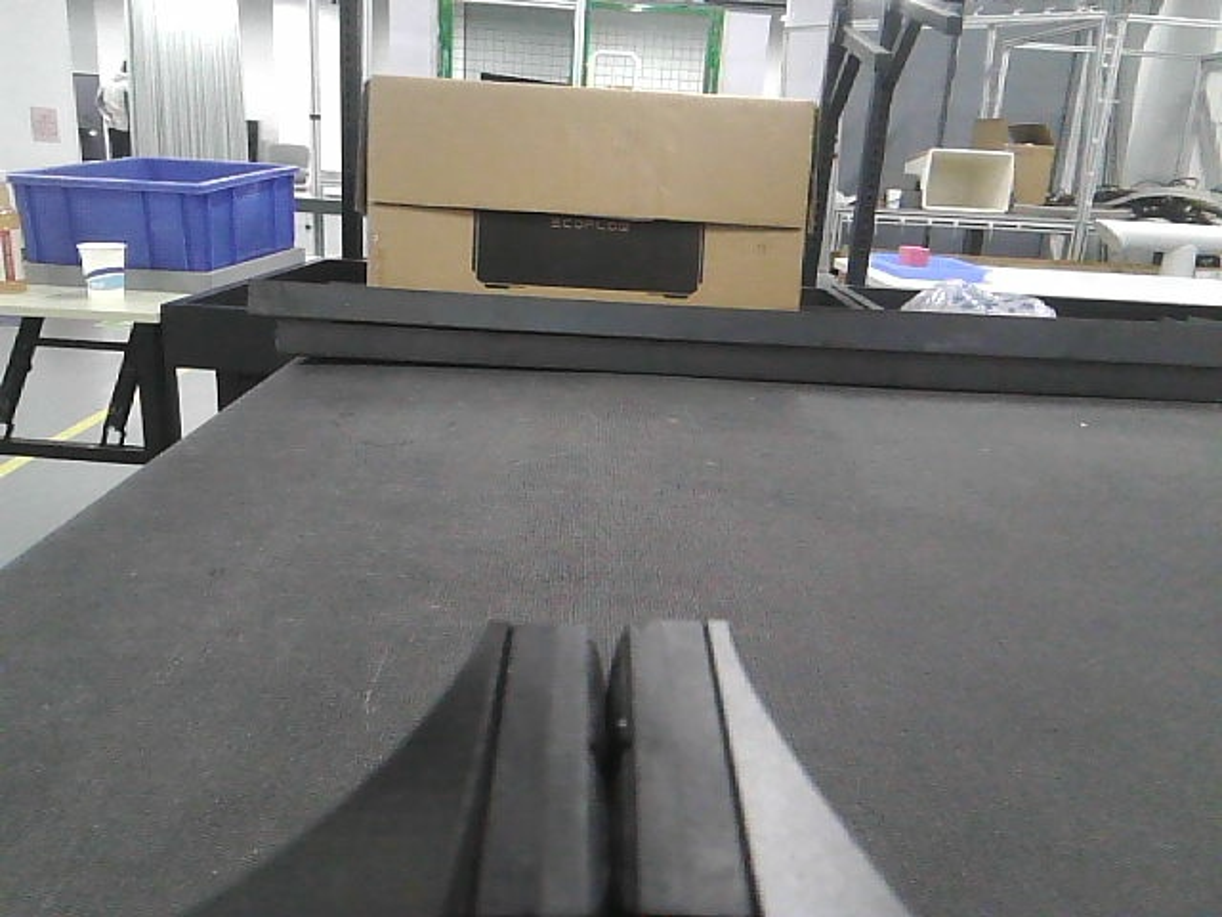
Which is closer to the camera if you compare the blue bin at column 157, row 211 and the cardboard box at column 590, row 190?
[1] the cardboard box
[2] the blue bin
[1] the cardboard box
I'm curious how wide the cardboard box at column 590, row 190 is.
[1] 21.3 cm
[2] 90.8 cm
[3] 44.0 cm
[1] 21.3 cm
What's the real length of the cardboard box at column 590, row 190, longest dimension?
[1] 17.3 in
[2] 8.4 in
[1] 17.3 in
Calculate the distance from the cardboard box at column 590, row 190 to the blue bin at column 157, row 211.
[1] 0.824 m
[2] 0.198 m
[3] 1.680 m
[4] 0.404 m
[1] 0.824 m
